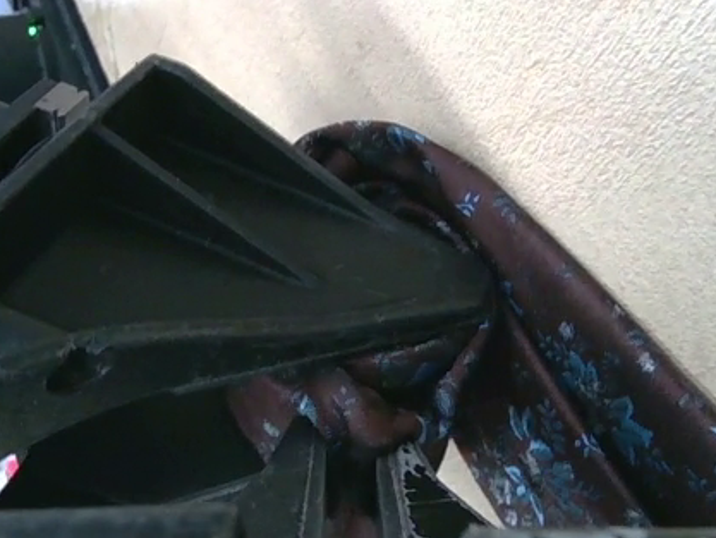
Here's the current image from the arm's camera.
Input: Tell me the distance from the viewpoint to point (382, 36).
Output: 0.176 metres.
Input: how far is it point (459, 265) to point (139, 110)
Output: 0.069 metres.
Input: Say whether point (412, 310) is located less than 0.07 metres from the camera that shot this.
Output: Nope.
Input: please estimate depth for point (292, 210)
Output: 0.147 metres.
